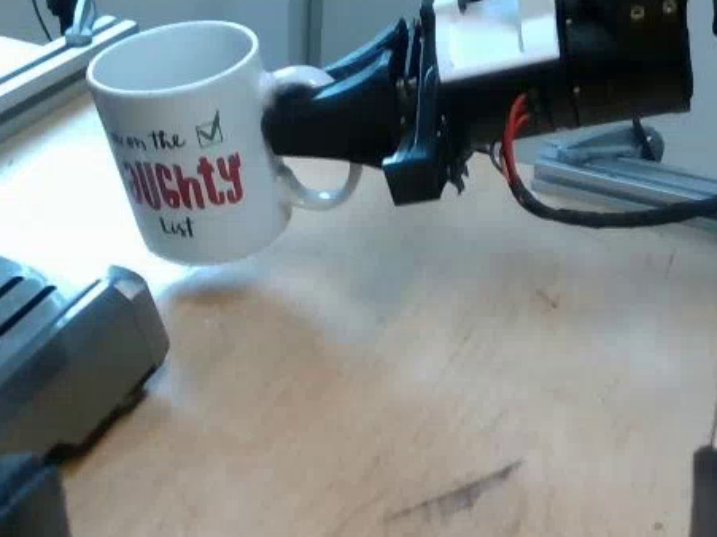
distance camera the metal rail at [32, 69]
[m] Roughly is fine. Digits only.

0.66

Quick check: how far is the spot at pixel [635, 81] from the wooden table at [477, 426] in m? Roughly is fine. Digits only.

0.16

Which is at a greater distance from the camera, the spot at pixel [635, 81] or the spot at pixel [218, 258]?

spot at pixel [218, 258]

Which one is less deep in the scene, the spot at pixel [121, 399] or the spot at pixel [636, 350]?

spot at pixel [121, 399]

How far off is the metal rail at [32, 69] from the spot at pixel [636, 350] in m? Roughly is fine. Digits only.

0.44

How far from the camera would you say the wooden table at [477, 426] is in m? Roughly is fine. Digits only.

0.43

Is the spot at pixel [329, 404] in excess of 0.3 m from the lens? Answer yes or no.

Yes

